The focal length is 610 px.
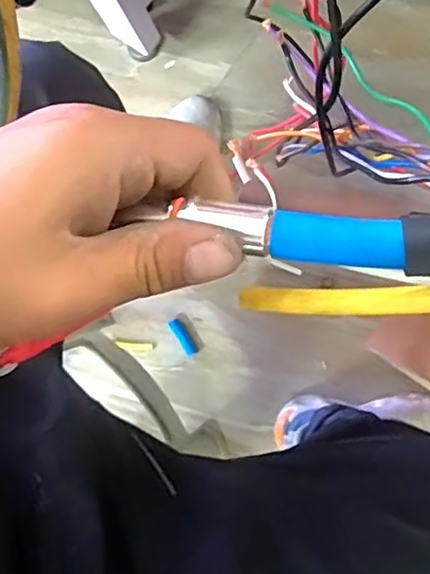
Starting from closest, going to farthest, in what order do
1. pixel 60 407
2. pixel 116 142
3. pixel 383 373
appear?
pixel 116 142 < pixel 60 407 < pixel 383 373

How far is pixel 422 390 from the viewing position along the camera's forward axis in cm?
95.3

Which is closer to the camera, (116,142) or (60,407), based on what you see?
(116,142)

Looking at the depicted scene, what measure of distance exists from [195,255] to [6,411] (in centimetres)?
29.3

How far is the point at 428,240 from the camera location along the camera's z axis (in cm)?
18.3

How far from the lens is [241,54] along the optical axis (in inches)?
40.66

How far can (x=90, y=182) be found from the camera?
6.94 inches

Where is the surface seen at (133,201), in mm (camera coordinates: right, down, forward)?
(-26, -28, 198)

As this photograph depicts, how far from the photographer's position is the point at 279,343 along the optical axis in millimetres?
1007

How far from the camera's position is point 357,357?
0.975 metres

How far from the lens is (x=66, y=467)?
1.408 feet

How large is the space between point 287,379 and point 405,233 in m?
0.834

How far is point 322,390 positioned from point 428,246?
2.734ft

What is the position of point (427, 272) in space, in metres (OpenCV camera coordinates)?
(0.067, -0.005, 0.188)

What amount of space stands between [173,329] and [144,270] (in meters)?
0.828

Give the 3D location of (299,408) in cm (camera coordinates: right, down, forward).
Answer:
(12.9, 17.6, 95.2)

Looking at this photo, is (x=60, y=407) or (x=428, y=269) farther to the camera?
(x=60, y=407)

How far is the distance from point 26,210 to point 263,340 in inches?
33.70

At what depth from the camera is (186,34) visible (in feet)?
3.363

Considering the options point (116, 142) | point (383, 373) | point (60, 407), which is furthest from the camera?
point (383, 373)

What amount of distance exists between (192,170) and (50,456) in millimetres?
288

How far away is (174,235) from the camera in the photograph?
0.617ft
